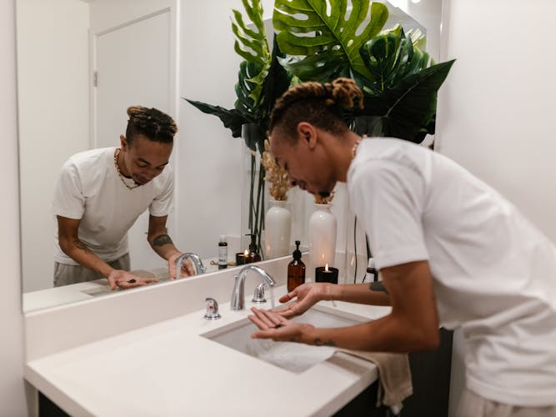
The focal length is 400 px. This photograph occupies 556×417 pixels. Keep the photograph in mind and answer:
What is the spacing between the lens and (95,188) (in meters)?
1.10

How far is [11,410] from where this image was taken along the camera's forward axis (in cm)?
86

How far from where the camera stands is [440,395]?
1473 millimetres

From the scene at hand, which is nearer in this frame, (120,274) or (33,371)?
(33,371)

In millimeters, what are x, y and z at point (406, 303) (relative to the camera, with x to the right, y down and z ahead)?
(229, 169, 721)

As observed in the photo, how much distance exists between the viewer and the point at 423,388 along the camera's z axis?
129 centimetres

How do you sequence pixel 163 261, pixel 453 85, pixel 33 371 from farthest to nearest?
pixel 453 85, pixel 163 261, pixel 33 371

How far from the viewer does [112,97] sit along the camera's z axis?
43.0 inches

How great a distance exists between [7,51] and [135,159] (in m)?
0.42

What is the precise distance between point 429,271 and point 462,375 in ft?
3.42

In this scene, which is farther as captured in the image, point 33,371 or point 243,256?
point 243,256

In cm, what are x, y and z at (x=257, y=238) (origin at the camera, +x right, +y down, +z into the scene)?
(-8, 12, 164)

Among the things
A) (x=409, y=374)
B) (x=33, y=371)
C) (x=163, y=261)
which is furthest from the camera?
(x=163, y=261)

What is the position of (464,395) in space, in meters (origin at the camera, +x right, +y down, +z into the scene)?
(0.40, 0.40, 0.86)

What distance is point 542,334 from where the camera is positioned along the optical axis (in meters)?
0.75

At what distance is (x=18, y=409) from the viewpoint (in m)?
0.88

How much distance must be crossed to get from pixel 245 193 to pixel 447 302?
96 centimetres

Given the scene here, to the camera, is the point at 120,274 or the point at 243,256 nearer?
the point at 120,274

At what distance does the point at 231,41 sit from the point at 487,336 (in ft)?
4.25

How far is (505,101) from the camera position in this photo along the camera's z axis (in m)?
1.40

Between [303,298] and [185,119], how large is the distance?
701 mm

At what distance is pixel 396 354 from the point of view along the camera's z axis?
0.99 meters

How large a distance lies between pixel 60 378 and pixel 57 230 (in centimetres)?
36
